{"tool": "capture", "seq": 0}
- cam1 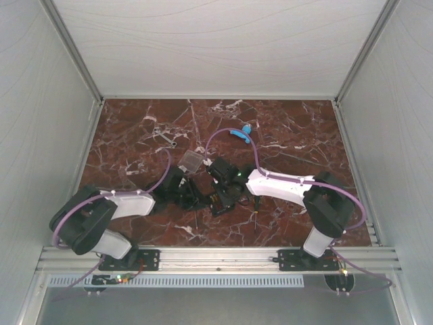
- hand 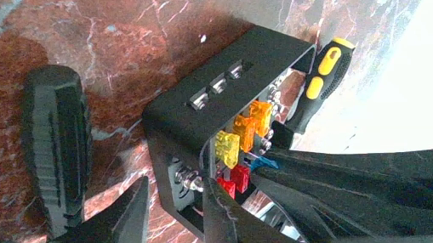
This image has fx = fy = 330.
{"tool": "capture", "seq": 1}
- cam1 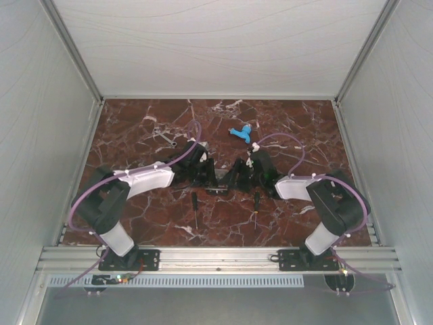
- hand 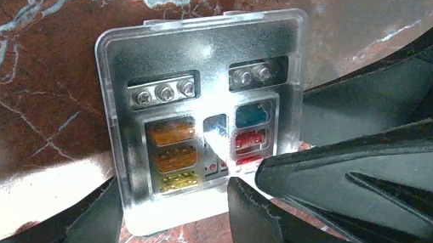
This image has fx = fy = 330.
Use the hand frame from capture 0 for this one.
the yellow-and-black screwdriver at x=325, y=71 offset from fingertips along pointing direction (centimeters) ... 12.5
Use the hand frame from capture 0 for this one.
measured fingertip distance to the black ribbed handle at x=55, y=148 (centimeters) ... 6.5
